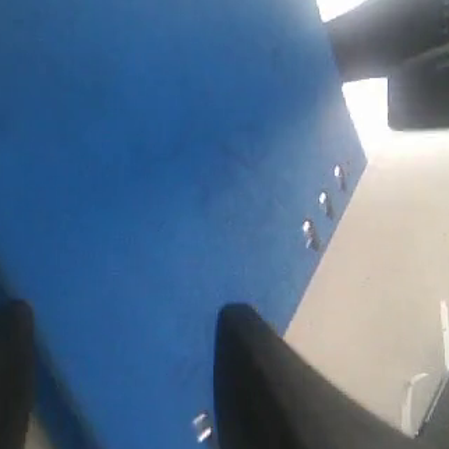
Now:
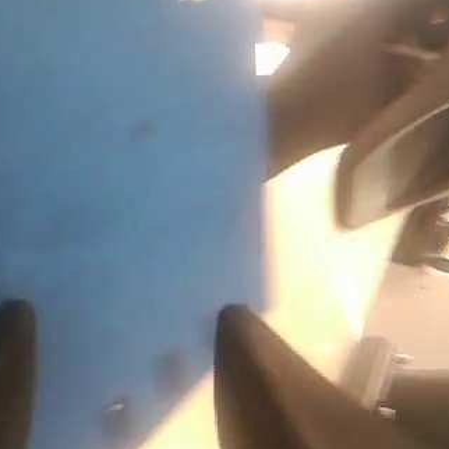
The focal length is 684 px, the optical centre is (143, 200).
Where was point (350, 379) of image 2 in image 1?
[444, 413]
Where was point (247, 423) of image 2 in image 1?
on the gripper
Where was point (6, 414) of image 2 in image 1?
on the gripper
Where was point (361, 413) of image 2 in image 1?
on the gripper
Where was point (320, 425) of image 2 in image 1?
on the gripper
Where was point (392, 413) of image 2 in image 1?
out of view
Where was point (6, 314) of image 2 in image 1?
on the gripper
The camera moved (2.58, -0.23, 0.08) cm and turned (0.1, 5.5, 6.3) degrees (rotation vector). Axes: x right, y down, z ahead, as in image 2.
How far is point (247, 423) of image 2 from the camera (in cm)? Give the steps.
Same point in image 1: it moves with the camera, so can't triangulate
Depth ≈ 10.8 cm
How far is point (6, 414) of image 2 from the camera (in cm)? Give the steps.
Same point in image 1: it moves with the camera, so can't triangulate
Depth ≈ 9.7 cm
